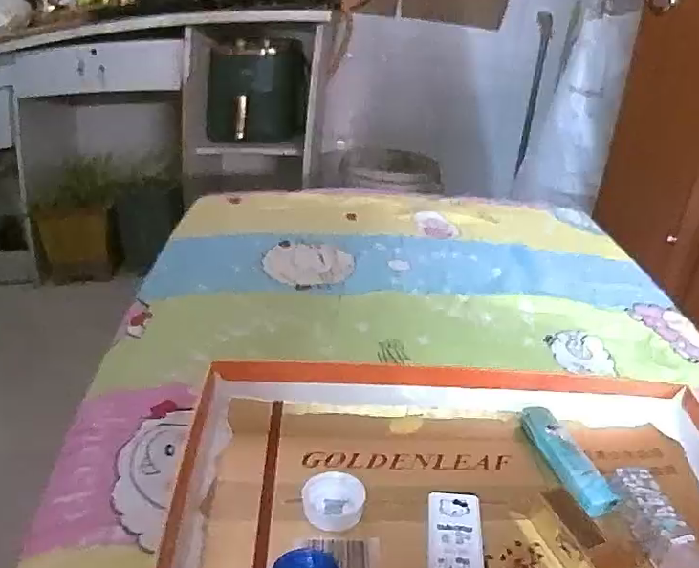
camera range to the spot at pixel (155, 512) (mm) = 275
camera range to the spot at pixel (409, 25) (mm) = 1810
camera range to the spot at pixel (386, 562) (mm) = 248
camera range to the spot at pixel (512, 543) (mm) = 257
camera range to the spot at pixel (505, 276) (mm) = 534
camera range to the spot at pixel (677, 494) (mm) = 287
